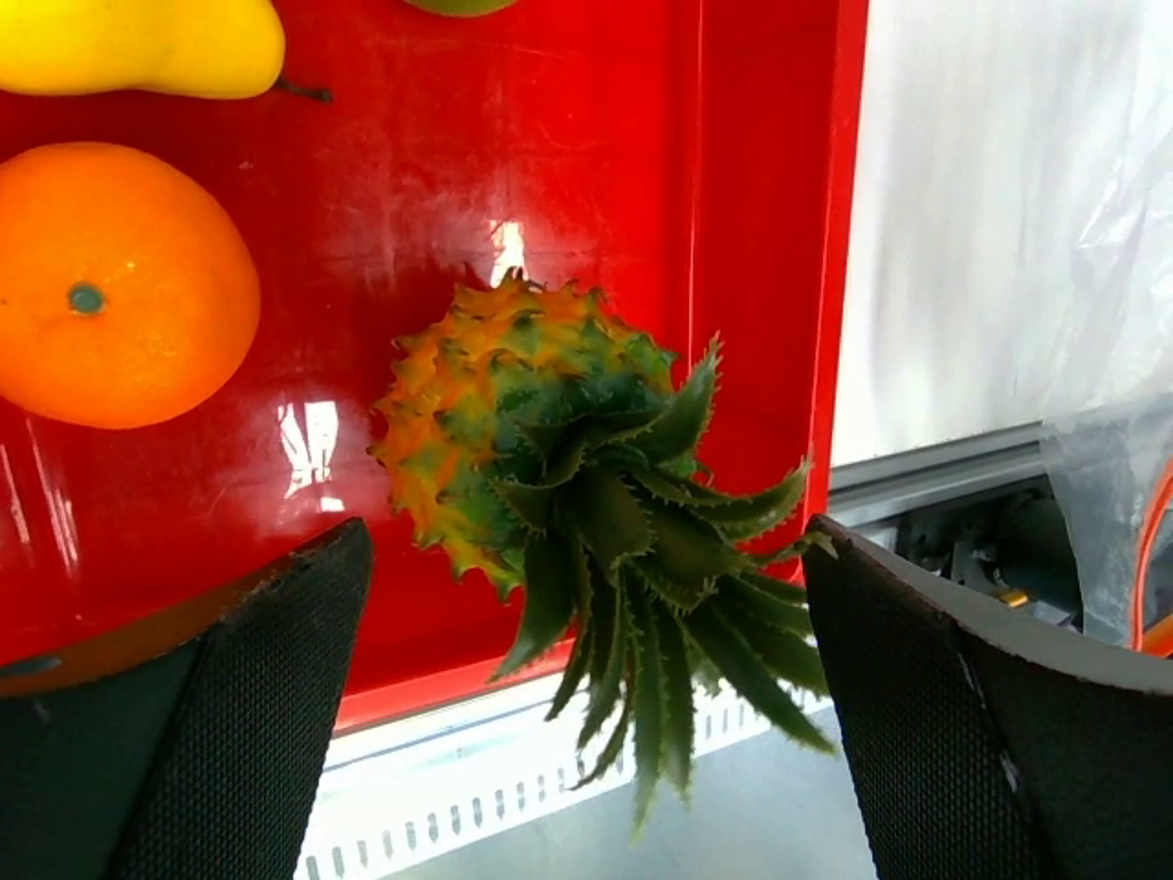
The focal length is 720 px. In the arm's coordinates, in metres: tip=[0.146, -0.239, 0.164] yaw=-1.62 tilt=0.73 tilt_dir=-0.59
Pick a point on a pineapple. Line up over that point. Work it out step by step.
Pineapple: pixel (523, 431)
Where the gripper would land: (580, 519)
Offset right in the image ~ -0.007 m
Offset up in the image ~ 0.016 m
Image right, in the arm's axes = (cos(yaw), sin(yaw)) = (cos(-1.62), sin(-1.62)) = (-0.049, -0.999)
Image up, in the arm's axes = (-sin(yaw), cos(yaw)) = (0.999, -0.049)
Move = offset right * image right + offset up * image up = -0.007 * (-0.049, -0.999) + 0.016 * (0.999, -0.049) = (0.016, 0.006) m
New position = tip + move = (0.146, -0.239) + (0.016, 0.006) = (0.162, -0.233) m
Distance to move = sqrt(0.016**2 + 0.006**2) = 0.017 m
Lined up to begin with (within 0.02 m)? 0.017 < 0.02, so yes
